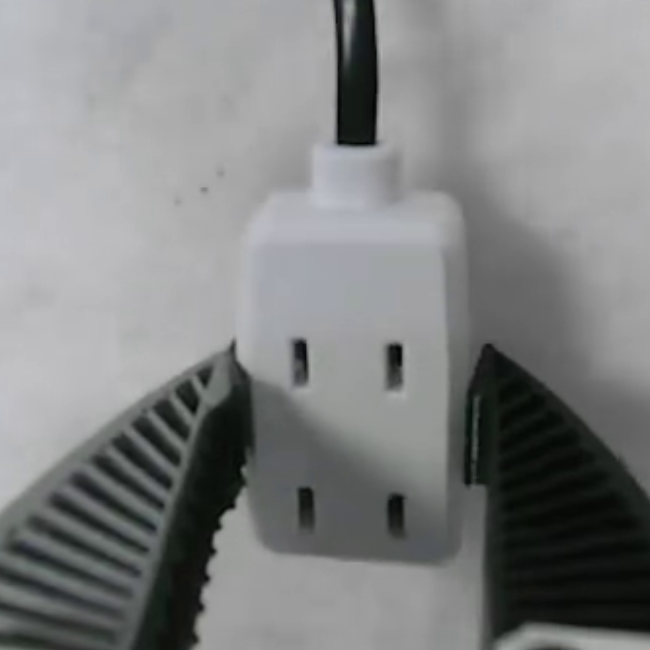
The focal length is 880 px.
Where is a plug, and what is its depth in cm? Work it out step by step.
Location: (352, 305)
Opposite edges: (353, 147), (353, 557)
Size in the image = 557 - 147 = 410 px
Real size ≈ 5.4 cm
Depth = focal length * real size / size in the image = 880 * 5.4 / 410 = 11.6 cm
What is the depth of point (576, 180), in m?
0.123
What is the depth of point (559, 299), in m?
0.130
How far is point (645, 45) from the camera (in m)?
0.115
